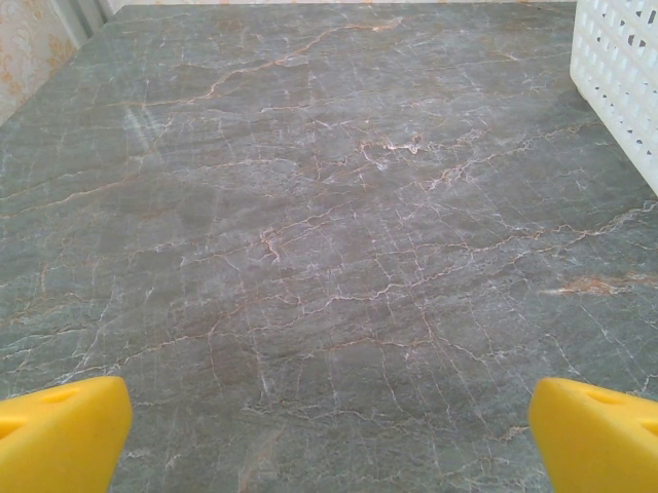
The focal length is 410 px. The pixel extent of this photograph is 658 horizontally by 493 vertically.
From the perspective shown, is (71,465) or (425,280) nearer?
(71,465)

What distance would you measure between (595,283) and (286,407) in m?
0.149

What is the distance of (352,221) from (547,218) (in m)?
0.101

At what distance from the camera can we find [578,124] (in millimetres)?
254

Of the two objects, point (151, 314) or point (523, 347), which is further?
point (151, 314)

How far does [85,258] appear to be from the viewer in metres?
0.211

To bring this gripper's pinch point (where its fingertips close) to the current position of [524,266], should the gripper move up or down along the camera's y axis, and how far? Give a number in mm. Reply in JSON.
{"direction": "up", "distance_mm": 26}

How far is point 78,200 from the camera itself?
0.784 feet

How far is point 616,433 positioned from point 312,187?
187mm

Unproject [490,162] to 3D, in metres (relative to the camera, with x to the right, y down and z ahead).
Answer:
(0.098, -0.050, 0.237)

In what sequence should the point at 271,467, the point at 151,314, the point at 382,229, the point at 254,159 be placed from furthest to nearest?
the point at 254,159 → the point at 382,229 → the point at 151,314 → the point at 271,467

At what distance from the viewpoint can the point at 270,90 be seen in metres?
0.299

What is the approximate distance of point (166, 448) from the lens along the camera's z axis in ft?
0.498

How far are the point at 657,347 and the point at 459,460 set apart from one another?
9.7 cm

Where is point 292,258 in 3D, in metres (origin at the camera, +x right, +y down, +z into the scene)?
(-0.016, 0.005, 0.203)

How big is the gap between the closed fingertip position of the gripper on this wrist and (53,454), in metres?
0.054

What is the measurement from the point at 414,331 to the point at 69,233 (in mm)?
192

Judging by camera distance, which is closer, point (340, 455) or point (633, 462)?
point (633, 462)

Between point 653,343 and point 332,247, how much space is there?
14.3 cm

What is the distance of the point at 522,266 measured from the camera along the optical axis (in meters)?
0.192

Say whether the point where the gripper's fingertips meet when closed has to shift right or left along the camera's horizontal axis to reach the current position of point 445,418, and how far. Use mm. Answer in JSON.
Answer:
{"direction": "right", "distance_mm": 45}

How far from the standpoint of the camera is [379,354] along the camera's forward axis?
0.556 feet

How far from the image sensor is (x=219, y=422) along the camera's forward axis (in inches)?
6.16

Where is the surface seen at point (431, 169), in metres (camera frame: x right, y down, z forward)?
(0.063, -0.045, 0.236)

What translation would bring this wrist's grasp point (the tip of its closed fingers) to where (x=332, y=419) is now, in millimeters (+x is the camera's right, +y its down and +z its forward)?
(2, 31, 61)

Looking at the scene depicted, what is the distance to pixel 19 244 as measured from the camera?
8.67 inches

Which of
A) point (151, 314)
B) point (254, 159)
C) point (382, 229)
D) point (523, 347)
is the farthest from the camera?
point (254, 159)
